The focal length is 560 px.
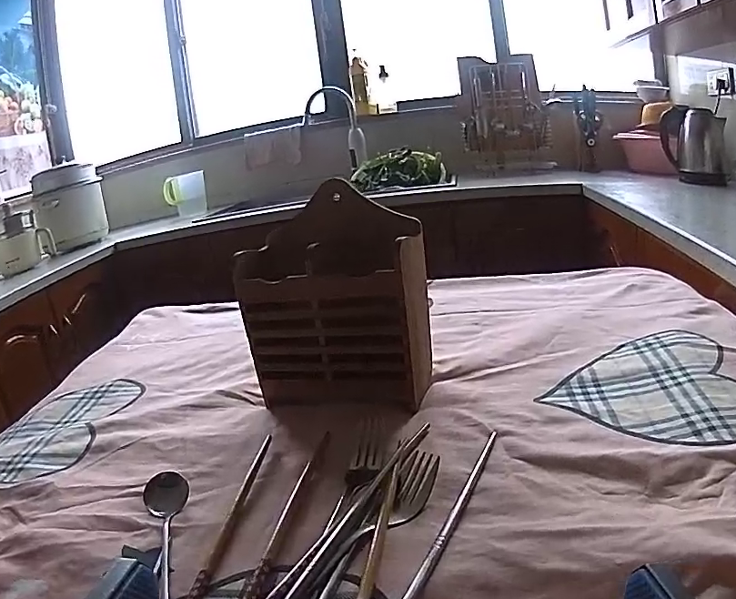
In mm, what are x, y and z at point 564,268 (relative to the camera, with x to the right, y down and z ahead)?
(536, -98, 1481)

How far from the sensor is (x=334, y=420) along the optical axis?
0.444 meters

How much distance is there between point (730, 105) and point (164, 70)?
219.3 cm

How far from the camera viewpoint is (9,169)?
2.015 metres

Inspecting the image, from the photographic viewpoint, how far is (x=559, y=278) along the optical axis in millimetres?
742

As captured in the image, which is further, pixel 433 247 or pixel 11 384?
pixel 433 247

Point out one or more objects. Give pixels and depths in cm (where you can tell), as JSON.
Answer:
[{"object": "kettle", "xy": [697, 142], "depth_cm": 133.9}, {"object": "wooden utensil holder", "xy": [337, 324], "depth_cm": 44.1}, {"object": "sink", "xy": [254, 208]}, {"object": "pink-clothed table", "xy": [606, 524], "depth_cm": 26.1}, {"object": "steel spoon", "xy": [166, 506], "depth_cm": 34.4}]

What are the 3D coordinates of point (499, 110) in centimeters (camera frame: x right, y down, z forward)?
(41.9, -63.6, 175.0)

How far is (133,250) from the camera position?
1.677 m

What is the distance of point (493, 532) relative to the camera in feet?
0.922

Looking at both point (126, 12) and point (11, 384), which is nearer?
point (11, 384)

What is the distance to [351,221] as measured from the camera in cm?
47.8

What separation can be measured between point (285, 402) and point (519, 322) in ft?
0.871

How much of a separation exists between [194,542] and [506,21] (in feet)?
7.230

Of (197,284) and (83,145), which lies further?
(83,145)

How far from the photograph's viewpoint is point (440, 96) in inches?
82.29

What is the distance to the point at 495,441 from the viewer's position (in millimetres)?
378

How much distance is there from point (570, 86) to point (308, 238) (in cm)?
190.9
